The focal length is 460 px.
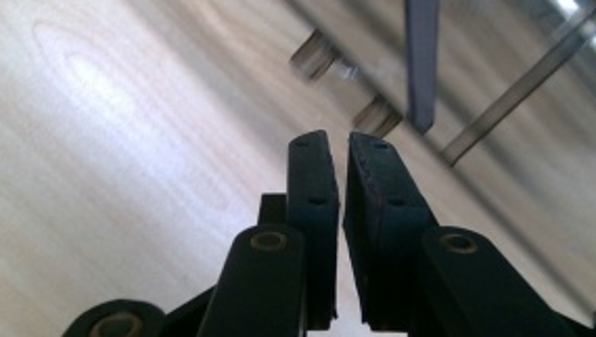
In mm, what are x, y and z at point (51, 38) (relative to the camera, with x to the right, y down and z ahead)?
(-117, -61, 213)

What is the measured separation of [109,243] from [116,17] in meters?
0.108

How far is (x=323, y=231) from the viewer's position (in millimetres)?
79

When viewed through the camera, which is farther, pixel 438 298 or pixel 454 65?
pixel 454 65

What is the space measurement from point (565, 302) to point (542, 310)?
0.626 feet

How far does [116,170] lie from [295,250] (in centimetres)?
17.1

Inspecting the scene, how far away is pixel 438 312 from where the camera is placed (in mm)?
65

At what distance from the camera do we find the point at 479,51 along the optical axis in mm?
203

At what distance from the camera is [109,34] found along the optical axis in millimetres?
211

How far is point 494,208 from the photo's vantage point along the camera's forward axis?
212 mm

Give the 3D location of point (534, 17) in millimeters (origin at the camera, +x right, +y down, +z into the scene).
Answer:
(106, -67, 200)

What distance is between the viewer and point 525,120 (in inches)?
8.10

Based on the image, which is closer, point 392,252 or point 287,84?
point 392,252

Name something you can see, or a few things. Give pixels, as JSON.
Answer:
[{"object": "dark flat strip", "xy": [423, 7]}]

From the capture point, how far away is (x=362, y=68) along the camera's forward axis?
0.207 metres

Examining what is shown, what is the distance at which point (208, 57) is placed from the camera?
8.26 inches

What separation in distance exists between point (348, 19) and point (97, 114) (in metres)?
0.126

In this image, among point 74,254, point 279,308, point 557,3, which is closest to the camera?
point 279,308
